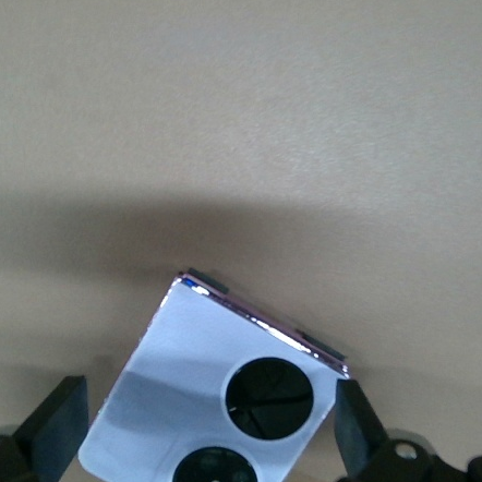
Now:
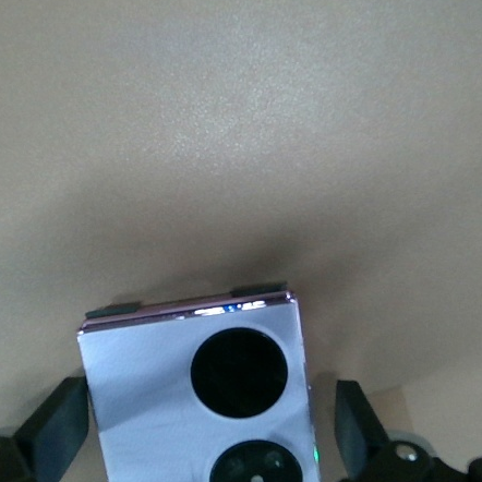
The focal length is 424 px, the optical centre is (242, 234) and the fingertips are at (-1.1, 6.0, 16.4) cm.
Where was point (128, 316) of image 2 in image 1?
[221, 295]
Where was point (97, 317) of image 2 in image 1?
[196, 277]
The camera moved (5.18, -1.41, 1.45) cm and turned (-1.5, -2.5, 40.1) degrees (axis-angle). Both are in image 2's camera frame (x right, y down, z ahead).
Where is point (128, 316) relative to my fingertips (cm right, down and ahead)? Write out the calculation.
Match in image 1: (221, 295)
Lens distortion: small
With the camera's turn undone = (221, 295) rotated by (1.5, 2.5, -40.1) degrees = (278, 278)
Shift in x = 278 - 128 = 150 px
Pixels from centre = 278 - 242 = 36 px
Depth = (focal length * move right - pixels from centre * move ahead) / shift = (424 * 5.18 - 36 * 1.45) / 150 = (2196.32 - 52.2) / 150 = 2144.12 / 150 = 14.3 cm
Right of the camera = (x - centre x) * depth / focal length = (128 - 242) * 14.3 / 424 = -3.8 cm
Down from the camera = (y - centre y) * depth / focal length = (316 - 234) * 14.3 / 424 = 2.8 cm
From the fingertips = (right, down, depth) - fingertips = (-3.8, 2.8, 14.3) - (-1.1, 6.0, 16.4) = (-2.7, -3.2, -2.1) cm
Between the fingers? no
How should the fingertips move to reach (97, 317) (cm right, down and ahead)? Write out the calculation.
Match in image 1: (196, 277)
Lens distortion: small
With the camera's turn undone = (196, 277) rotated by (1.5, 2.5, -40.1) degrees = (248, 280)
Shift in x = 248 - 97 = 151 px
Pixels from centre = 248 - 242 = 6 px
Depth = (focal length * move right - pixels from centre * move ahead) / shift = (424 * 5.18 - 6 * 1.45) / 151 = (2196.32 - 8.7) / 151 = 2187.62 / 151 = 14.5 cm
Right of the camera = (x - centre x) * depth / focal length = (97 - 242) * 14.5 / 424 = -5.0 cm
Down from the camera = (y - centre y) * depth / focal length = (317 - 234) * 14.5 / 424 = 2.8 cm
From the fingertips = (right, down, depth) - fingertips = (-5.0, 2.8, 14.5) - (-1.1, 6.0, 16.4) = (-3.9, -3.2, -1.9) cm
Between the fingers? no
